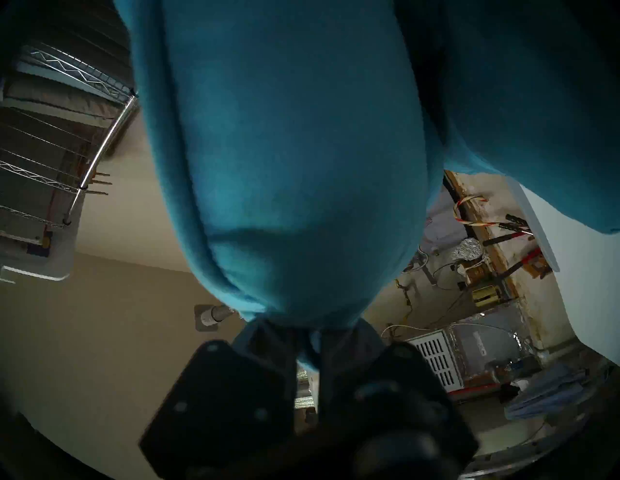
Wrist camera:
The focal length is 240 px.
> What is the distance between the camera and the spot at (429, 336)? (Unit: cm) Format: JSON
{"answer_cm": 131.6}
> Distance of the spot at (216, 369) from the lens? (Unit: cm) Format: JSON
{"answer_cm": 6.4}
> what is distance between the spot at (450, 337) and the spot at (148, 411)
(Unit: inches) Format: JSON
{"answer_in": 91.2}
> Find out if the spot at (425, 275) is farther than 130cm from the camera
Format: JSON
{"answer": true}
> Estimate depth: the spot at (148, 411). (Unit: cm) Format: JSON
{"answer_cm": 159.0}
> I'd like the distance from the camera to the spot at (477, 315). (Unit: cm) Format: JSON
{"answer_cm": 131.4}
